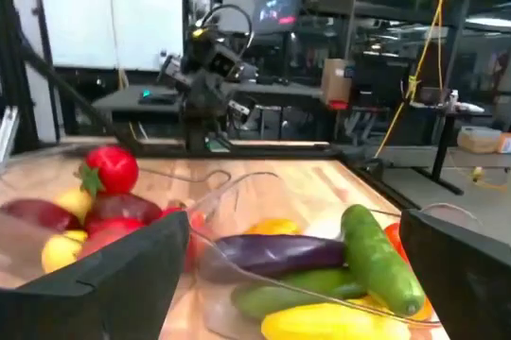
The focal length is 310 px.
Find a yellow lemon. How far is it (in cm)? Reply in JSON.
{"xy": [61, 249], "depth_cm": 29.7}
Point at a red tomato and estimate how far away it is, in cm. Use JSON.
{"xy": [112, 160], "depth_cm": 38.6}
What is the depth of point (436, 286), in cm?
8.8
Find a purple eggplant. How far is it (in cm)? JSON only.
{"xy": [270, 255], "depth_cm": 27.6}
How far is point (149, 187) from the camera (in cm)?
57.1
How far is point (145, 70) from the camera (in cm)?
305.0
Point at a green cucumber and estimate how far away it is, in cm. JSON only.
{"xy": [379, 268], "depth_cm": 22.1}
